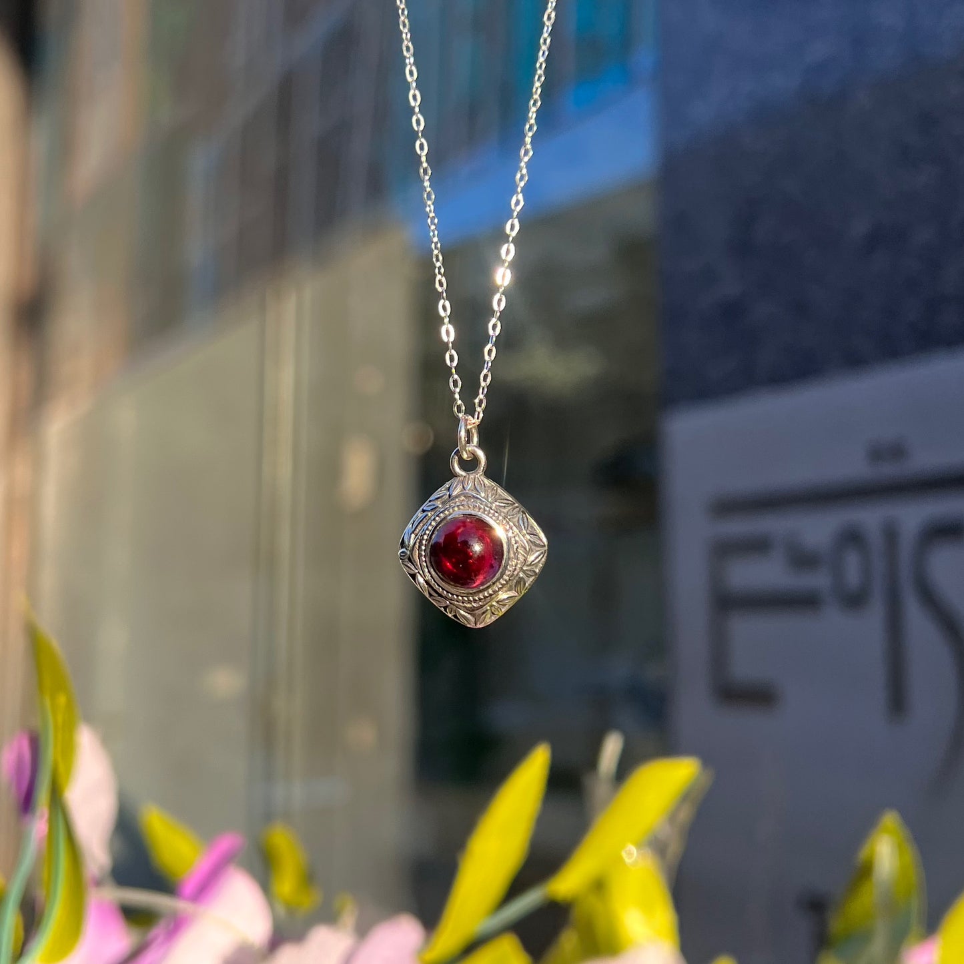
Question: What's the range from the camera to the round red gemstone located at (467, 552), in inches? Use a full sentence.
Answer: Looking through the camera, the round red gemstone located at (467, 552) is about 7.6 in away.

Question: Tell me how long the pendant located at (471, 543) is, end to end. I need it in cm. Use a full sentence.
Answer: Along its longest axis, the pendant located at (471, 543) measures 2.4 cm.

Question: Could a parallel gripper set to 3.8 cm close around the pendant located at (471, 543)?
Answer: Yep.

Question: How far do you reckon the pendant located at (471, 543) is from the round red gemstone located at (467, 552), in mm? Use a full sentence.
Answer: The direct distance between the pendant located at (471, 543) and the round red gemstone located at (467, 552) works out to 1 mm.

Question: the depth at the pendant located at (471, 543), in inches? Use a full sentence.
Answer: In this image, the depth of the pendant located at (471, 543) is roughly 7.6 in.

